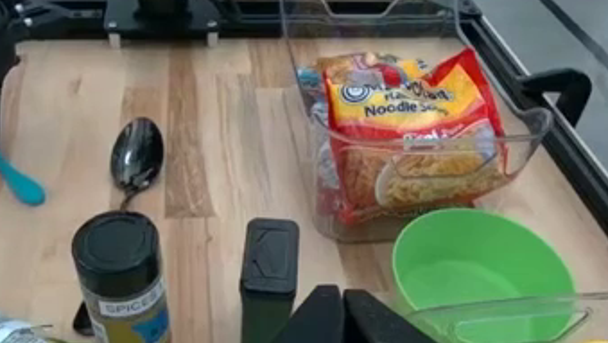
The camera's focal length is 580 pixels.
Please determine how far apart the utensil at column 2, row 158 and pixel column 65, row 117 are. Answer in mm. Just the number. 75
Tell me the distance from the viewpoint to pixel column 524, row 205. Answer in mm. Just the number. 503
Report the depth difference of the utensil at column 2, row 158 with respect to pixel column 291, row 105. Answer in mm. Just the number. -102
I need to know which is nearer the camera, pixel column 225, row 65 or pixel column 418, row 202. pixel column 418, row 202
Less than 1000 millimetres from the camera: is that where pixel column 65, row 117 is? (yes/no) yes
